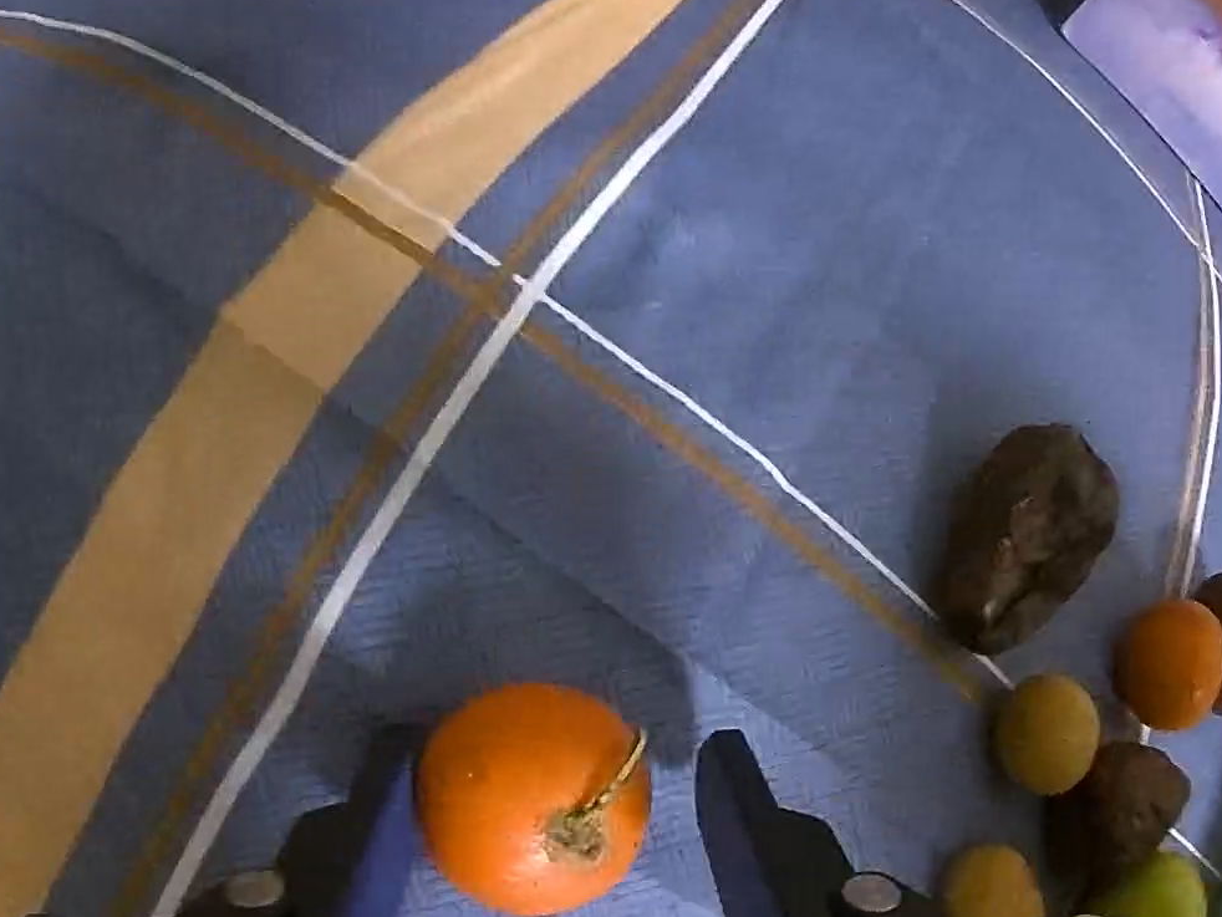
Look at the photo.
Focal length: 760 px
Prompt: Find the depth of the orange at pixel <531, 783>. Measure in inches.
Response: 3.8in

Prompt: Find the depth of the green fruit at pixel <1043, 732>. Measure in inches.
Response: 5.1in

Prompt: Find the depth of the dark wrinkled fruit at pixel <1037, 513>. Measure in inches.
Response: 5.1in

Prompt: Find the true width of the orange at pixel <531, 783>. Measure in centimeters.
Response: 3.2cm

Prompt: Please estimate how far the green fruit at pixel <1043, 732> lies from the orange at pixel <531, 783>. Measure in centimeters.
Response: 10.9cm

